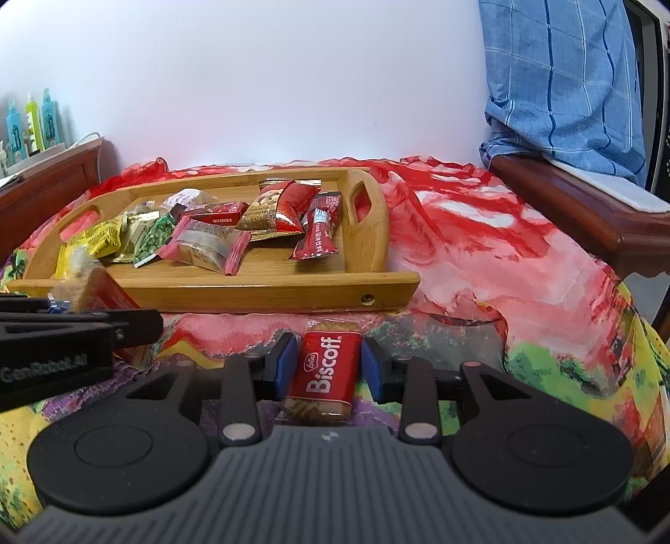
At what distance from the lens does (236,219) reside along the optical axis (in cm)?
28.3

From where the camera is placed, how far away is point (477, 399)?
6.7 centimetres

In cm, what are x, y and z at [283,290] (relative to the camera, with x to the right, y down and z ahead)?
(-2.8, 1.4, 18.1)

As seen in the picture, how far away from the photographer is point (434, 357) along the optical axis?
0.536 ft

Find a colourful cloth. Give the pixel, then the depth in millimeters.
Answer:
[481,259], 242 millimeters

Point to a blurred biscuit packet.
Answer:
(96, 288)

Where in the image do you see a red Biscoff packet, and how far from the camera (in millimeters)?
[327,367], 130 millimeters

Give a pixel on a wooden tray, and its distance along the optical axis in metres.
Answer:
(251, 293), 0.182 metres

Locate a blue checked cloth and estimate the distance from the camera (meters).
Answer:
[565,83], 0.443 meters

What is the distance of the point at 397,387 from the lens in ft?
0.304

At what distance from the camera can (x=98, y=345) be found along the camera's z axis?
3.17 inches

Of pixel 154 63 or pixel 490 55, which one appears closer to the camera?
pixel 490 55

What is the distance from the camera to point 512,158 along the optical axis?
1.709 ft

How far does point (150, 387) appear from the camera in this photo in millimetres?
72

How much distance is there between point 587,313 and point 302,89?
62.9 centimetres

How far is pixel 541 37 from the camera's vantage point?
16.03 inches

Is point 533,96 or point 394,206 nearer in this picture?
point 394,206

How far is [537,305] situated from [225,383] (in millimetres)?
215

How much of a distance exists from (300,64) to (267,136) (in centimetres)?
17.6

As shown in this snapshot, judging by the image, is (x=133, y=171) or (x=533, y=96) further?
(x=133, y=171)

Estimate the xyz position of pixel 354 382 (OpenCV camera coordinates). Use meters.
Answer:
(0.010, 0.049, 0.126)

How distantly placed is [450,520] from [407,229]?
0.261m
